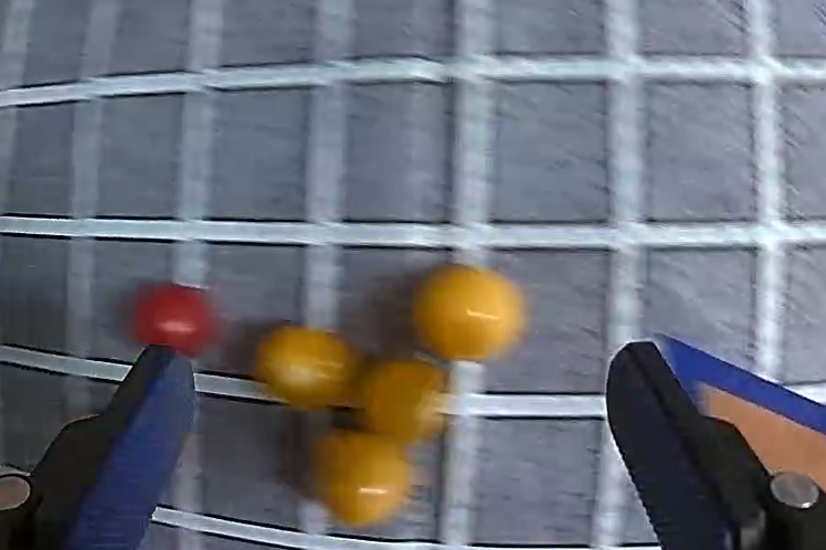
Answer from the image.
(1) To bring the small round yellow tomato near (306, 369) to the grey checked cloth near (692, 10), should the robot move it toward the left or the right side of the image?
Solution: right
(2) I need to know whether the orange-yellow fruit near (399, 393) is too wide for fingers that open to 4.5cm. Is it?
Solution: no
(3) Relative to the grey checked cloth near (692, 10), is the orange-yellow fruit near (399, 393) on the left or the right in the image?
Solution: left
(4) For grasp planning: is the width of the small round yellow tomato near (306, 369) more than 1.4cm?
Solution: yes
(5) As the frame is displayed, does the small round yellow tomato near (306, 369) sit down or up from the grey checked cloth near (692, 10)?
Solution: down
